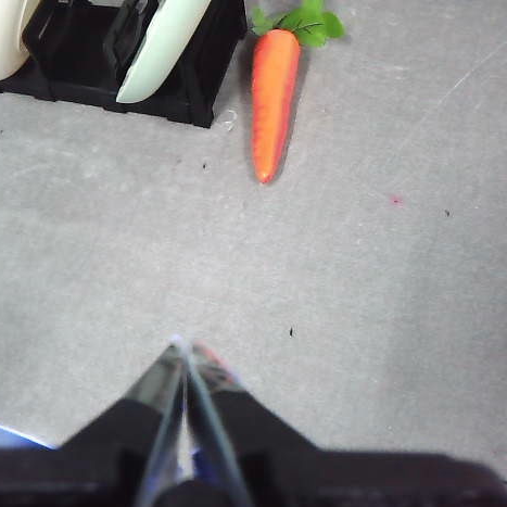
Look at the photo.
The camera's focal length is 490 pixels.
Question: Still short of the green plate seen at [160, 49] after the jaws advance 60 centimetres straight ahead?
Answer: no

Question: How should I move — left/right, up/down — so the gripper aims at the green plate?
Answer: 1.7 centimetres left, 8.5 centimetres up

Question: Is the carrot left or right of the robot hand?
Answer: right

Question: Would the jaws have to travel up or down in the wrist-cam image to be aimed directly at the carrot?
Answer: up

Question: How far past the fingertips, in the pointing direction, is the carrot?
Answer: 31.1 centimetres

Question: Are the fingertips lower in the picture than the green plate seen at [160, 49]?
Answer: yes

